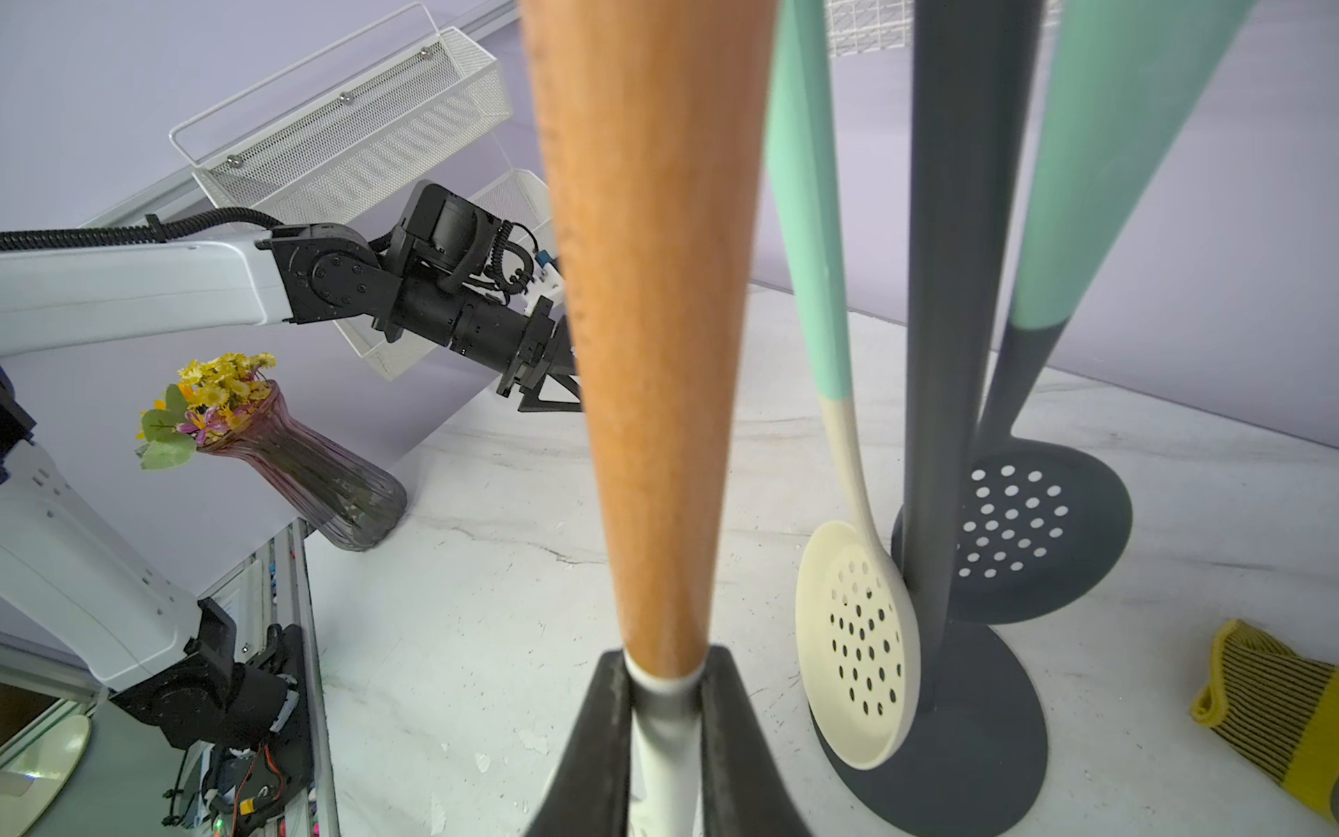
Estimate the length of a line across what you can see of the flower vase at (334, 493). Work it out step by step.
Real size ≈ 20.4 cm
Edge pixels: (246, 423), (386, 535)
Size in the image = √((386 - 246)² + (535 - 423)²) = 179 px
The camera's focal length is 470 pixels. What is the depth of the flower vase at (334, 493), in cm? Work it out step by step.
Distance from the camera = focal length · real size / size in the image = 470 · 20.4 / 179 = 53.6 cm
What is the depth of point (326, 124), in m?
0.567
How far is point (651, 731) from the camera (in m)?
0.072
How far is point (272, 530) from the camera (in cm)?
73.2
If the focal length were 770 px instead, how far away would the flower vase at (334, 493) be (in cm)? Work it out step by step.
Distance from the camera = focal length · real size / size in the image = 770 · 20.4 / 179 = 87.8 cm
